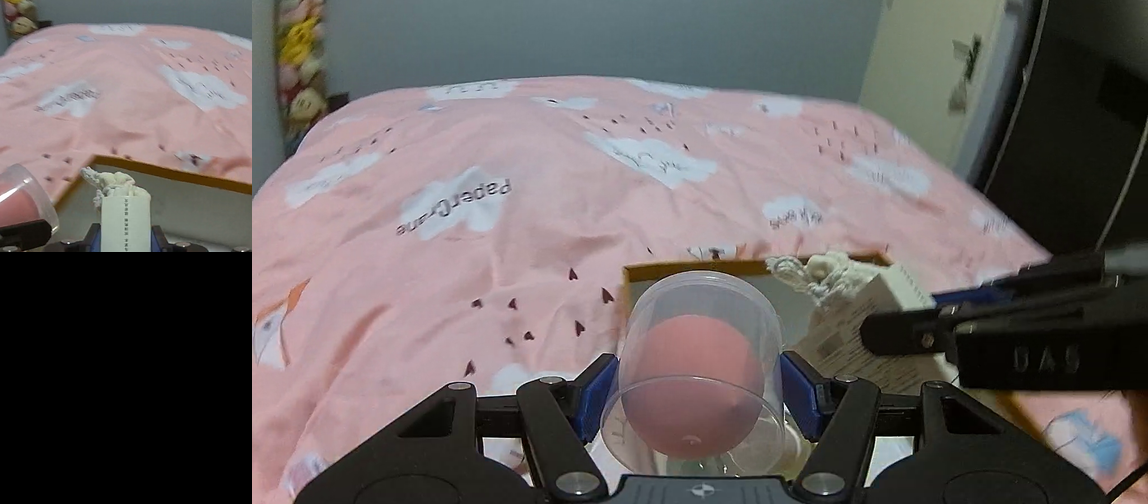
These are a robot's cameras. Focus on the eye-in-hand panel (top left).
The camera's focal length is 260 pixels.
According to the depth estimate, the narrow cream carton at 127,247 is 117 mm from the camera.
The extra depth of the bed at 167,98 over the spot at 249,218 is 306 mm.
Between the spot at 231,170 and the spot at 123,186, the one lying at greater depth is the spot at 231,170.
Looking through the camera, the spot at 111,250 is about 115 mm away.
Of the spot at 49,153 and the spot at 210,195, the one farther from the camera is the spot at 49,153.
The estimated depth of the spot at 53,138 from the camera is 535 mm.
